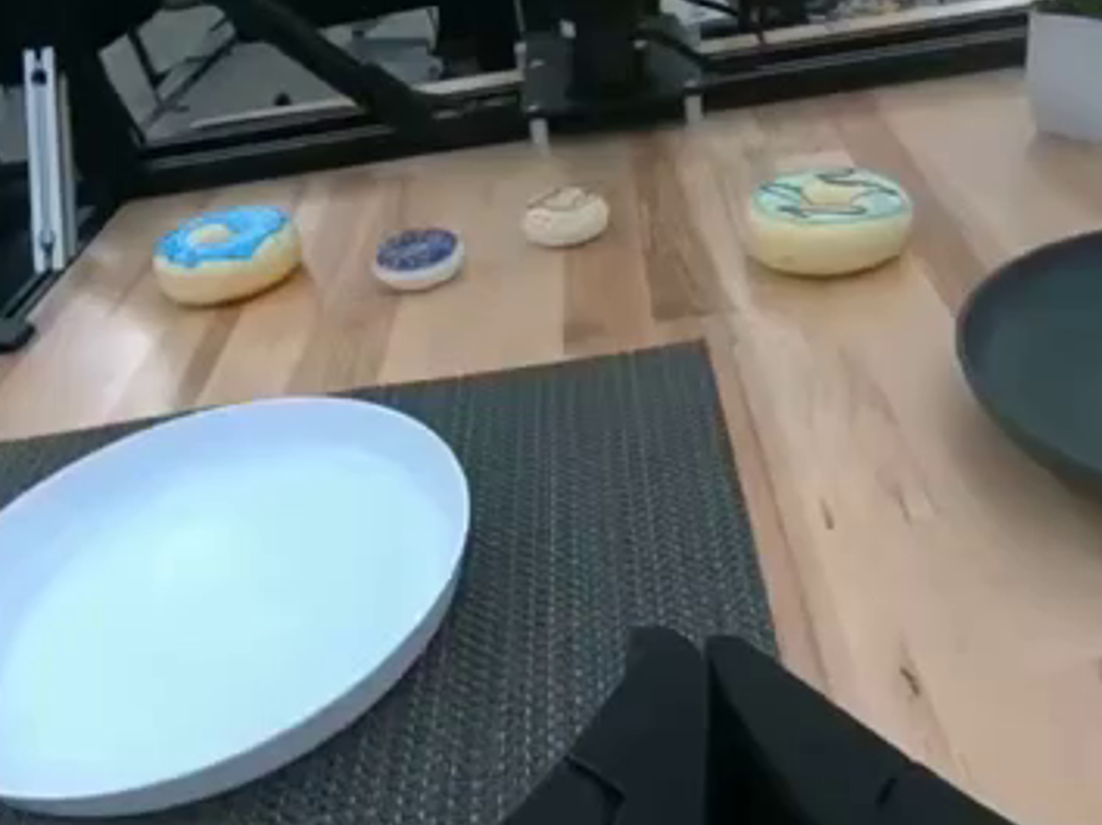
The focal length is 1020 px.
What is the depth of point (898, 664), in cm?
29.8
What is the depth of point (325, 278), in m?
0.57
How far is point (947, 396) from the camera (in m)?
0.40
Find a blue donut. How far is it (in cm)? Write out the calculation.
Position in the image: (250, 225)
Endpoints: (155, 244), (285, 228)
Span in the image = √((285 − 155)² + (244 − 228)²) = 131 px
Physical span ≈ 7.3 cm
Distance from the camera = focal length × physical span ÷ span in the image = 1020 × 7.3 ÷ 131 = 56.8 cm
